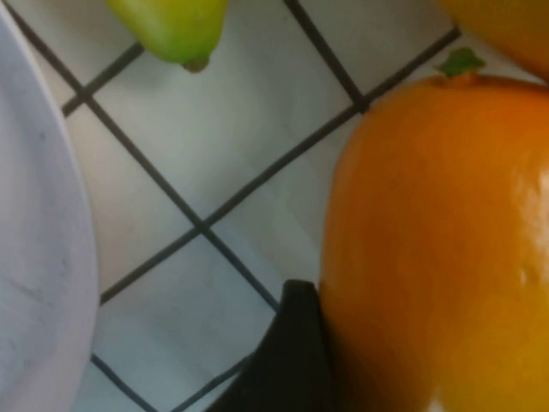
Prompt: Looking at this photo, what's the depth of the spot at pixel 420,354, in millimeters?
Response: 77 mm

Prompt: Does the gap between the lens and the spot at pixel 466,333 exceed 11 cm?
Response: no

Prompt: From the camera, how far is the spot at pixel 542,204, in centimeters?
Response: 7.2 cm

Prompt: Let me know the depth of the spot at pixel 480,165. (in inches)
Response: 3.0 in

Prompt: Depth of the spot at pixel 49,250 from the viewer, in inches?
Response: 5.3 in

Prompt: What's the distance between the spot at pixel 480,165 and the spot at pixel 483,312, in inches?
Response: 0.8 in

